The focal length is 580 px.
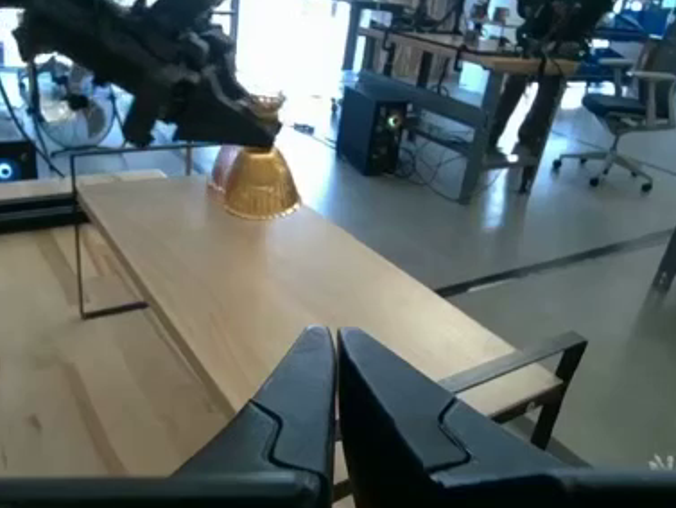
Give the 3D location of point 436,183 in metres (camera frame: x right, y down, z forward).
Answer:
(0.608, -0.437, 3.721)

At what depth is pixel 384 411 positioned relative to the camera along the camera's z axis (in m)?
0.074

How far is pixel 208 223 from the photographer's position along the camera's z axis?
1.654 feet

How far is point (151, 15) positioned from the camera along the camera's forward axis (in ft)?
1.387

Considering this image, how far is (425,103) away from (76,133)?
212.4 cm

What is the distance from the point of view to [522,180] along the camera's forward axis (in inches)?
149.53

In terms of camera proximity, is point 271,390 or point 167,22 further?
point 167,22

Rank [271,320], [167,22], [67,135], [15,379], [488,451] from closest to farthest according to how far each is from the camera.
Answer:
[488,451] < [271,320] < [167,22] < [15,379] < [67,135]

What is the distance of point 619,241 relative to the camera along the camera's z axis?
11.030 feet

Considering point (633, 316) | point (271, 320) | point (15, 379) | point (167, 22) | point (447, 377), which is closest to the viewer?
point (447, 377)

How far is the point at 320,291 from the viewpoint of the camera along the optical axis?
16.92 inches

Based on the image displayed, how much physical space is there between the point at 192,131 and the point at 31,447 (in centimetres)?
27.5

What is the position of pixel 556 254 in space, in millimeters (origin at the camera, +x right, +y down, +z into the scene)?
(1115, 1, 3091)

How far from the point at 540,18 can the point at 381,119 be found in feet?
3.460

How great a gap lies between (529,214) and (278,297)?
11.049 ft

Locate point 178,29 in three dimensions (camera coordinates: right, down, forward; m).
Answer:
(-0.119, -0.167, 0.426)

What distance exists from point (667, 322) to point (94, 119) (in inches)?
126.96

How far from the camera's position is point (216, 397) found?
31.6 cm

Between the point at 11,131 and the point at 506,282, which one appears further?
the point at 506,282

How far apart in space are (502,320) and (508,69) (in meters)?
1.566

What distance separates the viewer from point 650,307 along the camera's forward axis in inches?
105.49

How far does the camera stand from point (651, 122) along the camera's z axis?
383.0 centimetres
